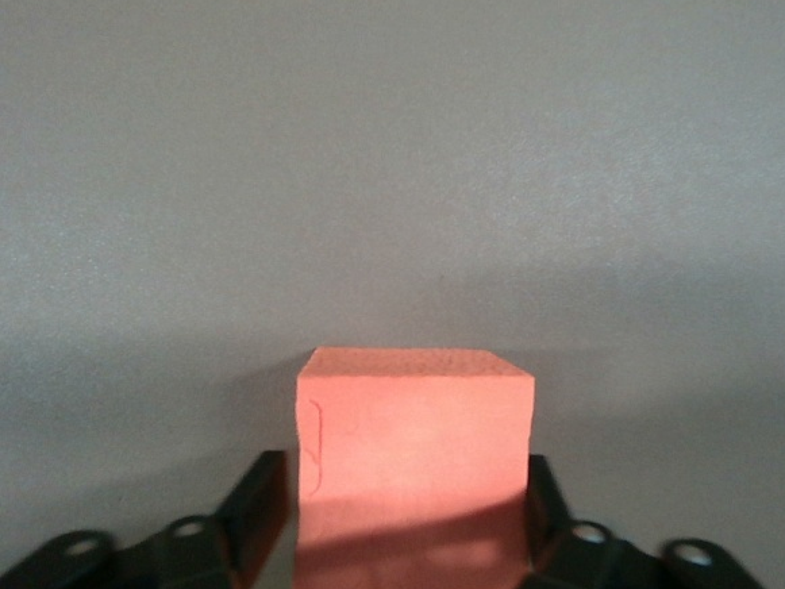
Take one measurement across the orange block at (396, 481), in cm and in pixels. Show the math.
Actual span ~ 5.4 cm
Endpoints: (300, 480), (524, 484)
Apparent span = sqrt((524 - 300)**2 + (484 - 480)**2) = 224 px
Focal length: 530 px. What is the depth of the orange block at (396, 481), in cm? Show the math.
Distance = focal length * actual span / apparent span = 530 * 5.4 / 224 = 12.8 cm
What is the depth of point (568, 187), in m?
0.188
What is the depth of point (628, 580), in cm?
10.3
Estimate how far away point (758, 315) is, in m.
0.200
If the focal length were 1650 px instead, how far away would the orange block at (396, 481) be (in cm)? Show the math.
Distance = focal length * actual span / apparent span = 1650 * 5.4 / 224 = 39.8 cm
